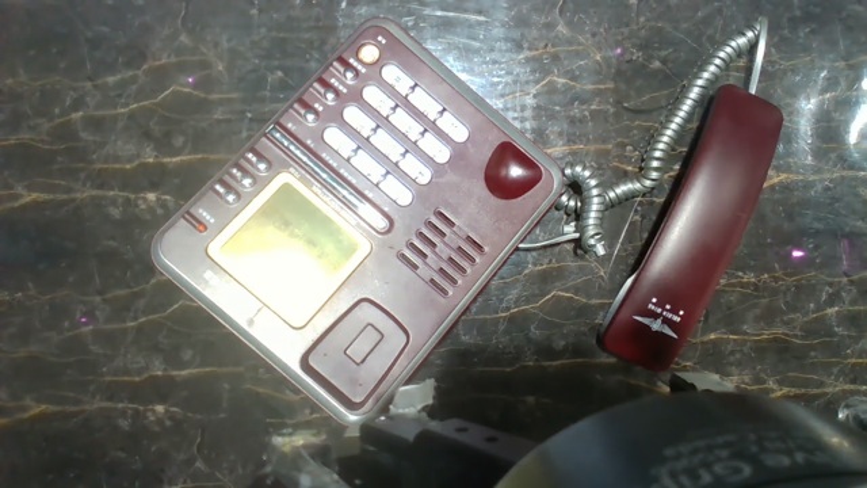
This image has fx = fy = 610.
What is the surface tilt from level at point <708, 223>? 3°
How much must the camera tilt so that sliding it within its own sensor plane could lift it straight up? 88°
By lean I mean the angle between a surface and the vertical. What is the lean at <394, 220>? 77°
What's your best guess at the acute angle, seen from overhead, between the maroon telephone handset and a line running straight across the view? 63°
